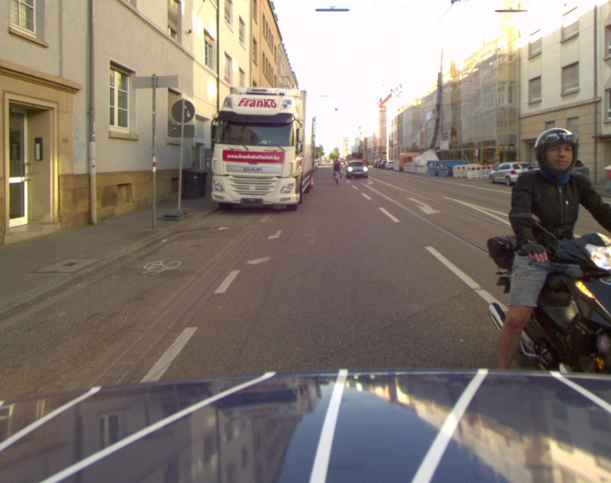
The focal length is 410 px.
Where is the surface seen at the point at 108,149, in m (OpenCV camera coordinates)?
(-4.71, -2.27, 10.27)

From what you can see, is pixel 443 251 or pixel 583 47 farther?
pixel 583 47

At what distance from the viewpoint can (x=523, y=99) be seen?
91.4ft

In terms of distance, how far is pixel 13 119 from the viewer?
25.7 feet

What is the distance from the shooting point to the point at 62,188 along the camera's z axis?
28.4 ft

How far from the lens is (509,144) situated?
2876 cm

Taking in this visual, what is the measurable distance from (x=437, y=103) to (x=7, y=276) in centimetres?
4290

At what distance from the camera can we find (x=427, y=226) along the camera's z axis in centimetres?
955

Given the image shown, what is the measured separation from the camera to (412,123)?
5757 cm

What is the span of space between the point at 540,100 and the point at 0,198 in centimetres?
2911

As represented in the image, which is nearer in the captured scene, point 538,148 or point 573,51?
point 573,51

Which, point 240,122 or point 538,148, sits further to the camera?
point 538,148

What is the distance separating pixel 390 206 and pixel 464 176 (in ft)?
71.8

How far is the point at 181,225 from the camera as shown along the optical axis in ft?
34.1

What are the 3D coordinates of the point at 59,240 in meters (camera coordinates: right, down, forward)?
(-4.70, -0.10, 8.63)

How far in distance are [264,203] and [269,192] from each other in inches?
13.3

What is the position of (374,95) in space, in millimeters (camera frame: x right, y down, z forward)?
(8140, -16813, 45108)

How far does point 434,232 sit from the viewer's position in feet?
29.5

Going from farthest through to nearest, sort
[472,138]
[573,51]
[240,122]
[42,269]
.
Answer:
[472,138]
[573,51]
[240,122]
[42,269]

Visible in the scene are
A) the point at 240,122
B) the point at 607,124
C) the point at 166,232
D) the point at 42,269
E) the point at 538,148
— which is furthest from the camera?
the point at 538,148

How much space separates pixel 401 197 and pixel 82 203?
11.8 metres

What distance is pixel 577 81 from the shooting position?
2172cm

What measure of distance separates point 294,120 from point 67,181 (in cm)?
569
